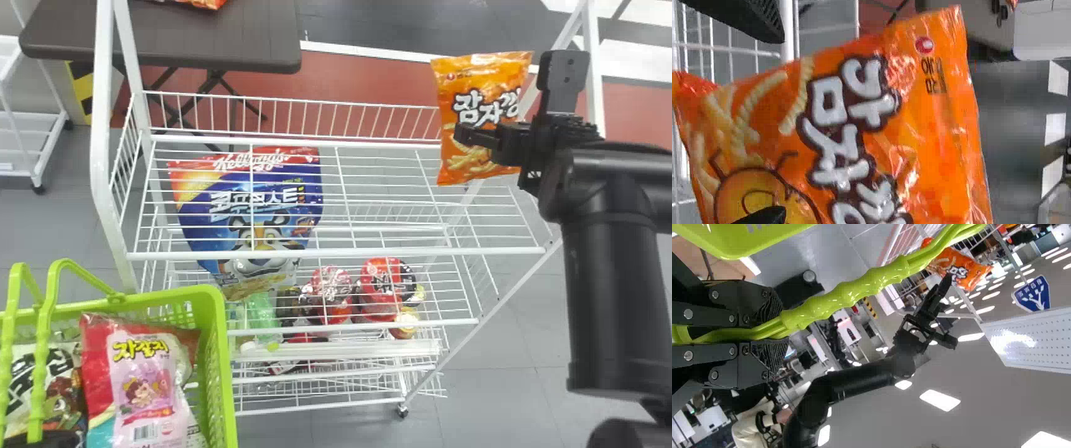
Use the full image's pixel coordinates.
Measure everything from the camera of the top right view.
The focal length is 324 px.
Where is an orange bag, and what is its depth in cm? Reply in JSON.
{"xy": [917, 151], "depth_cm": 21.5}
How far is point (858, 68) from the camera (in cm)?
21.7
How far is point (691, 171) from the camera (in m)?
0.23
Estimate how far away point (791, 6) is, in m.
0.32
